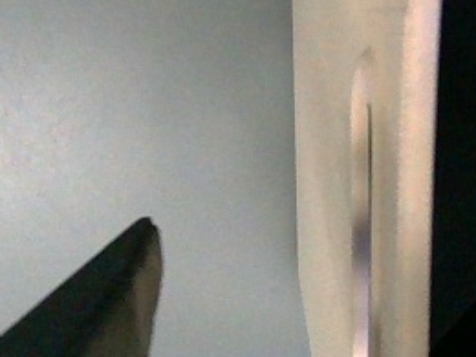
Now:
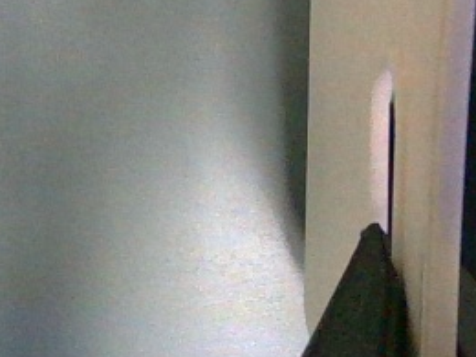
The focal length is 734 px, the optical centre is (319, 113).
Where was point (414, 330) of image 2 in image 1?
on the gripper
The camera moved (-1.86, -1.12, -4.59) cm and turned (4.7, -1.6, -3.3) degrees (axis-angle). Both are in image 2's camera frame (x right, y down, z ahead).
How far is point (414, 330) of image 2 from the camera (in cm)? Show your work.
In image 1: it moves with the camera, so can't triangulate
Depth by eye ~ 8.2 cm
